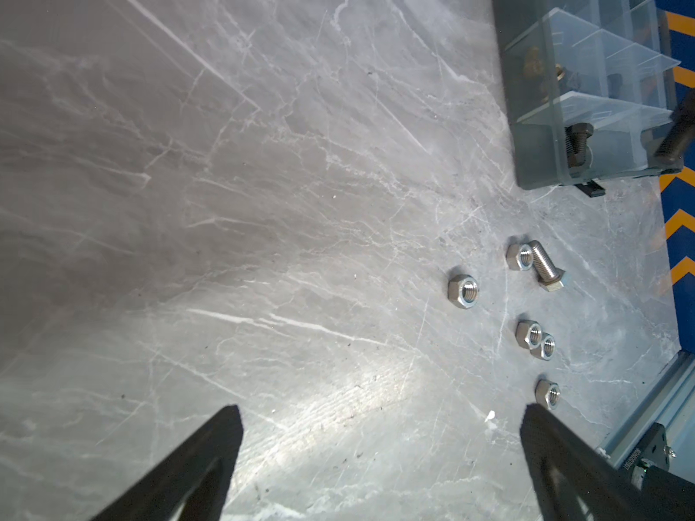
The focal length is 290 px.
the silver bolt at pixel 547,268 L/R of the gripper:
Right
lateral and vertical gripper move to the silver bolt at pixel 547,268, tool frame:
Right 16.0 cm, down 5.1 cm
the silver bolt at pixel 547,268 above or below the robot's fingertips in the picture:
Above
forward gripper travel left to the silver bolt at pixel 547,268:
18.8 cm
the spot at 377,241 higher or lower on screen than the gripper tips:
Higher
